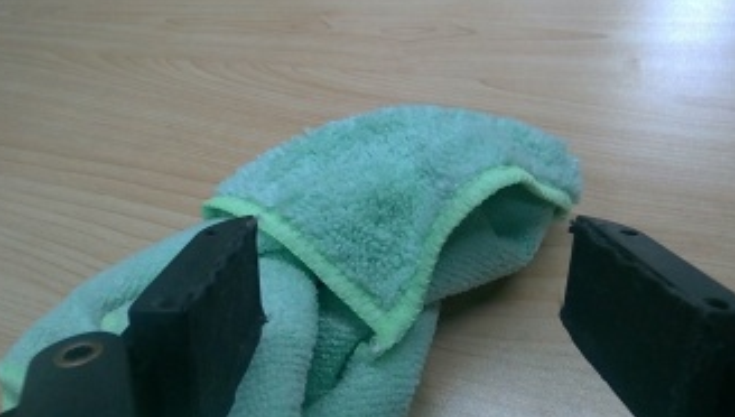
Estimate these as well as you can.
(1) Check whether point (532, 63) lies at a greater depth than the crumpled mint-green cloth at (391, 245). Write 1 for yes and 0 for no.
Solution: 1
(2) Checking: how far is point (538, 90) from the crumpled mint-green cloth at (391, 245)?
Solution: approximately 15.3 centimeters
(3) How far into the scene is point (202, 406), counting from the camera?
Solution: approximately 6.8 centimeters
(4) Tell me how far into the scene point (720, 34) sits, measured from the camera.
Solution: approximately 24.6 centimeters
